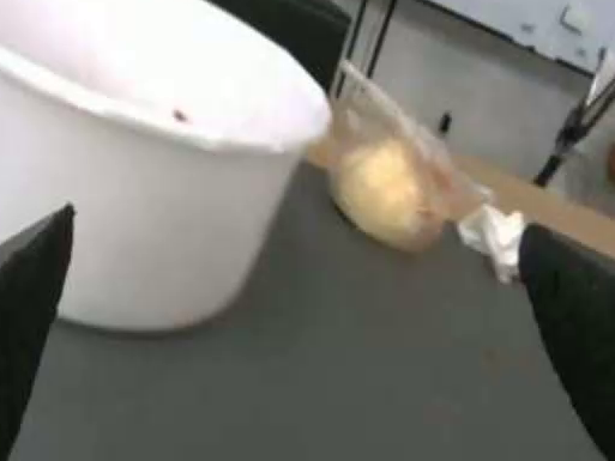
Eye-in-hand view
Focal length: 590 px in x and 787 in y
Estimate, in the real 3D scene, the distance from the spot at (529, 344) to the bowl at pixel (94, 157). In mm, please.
It's about 353 millimetres.

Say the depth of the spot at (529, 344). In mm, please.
Depth: 453 millimetres.

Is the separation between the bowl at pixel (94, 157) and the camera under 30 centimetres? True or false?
True.

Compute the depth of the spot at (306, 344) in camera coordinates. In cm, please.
Roughly 32.7 centimetres from the viewpoint.

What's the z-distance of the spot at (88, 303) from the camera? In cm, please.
Roughly 24.8 centimetres.

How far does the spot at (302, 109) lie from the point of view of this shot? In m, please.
About 0.339 metres from the camera.

